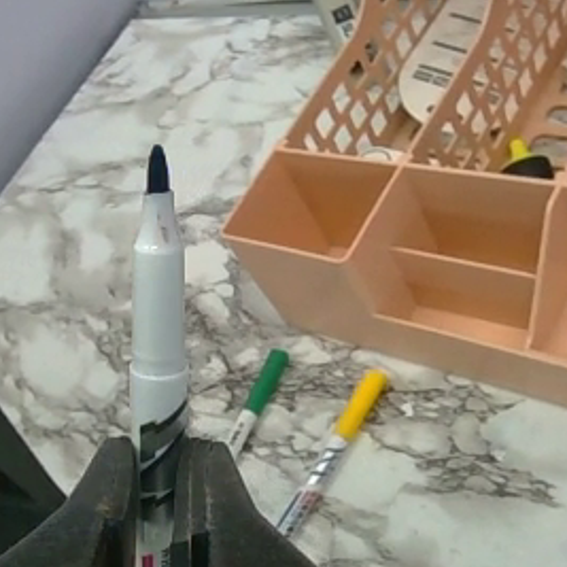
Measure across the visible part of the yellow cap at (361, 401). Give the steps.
Physical span ≈ 4.0 cm
Edge pixels: (341, 435), (380, 372)
Span in pixels = √((380 - 341)² + (435 - 372)²) = 74 px
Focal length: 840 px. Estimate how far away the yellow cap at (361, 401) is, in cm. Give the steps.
Distance = focal length · physical span / span in pixels = 840 · 4.0 / 74 = 45.4 cm
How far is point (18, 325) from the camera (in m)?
0.642
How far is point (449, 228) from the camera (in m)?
0.434
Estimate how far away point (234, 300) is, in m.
0.545
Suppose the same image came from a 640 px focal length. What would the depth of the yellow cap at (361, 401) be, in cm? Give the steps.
Distance = focal length · physical span / span in pixels = 640 · 4.0 / 74 = 34.6 cm
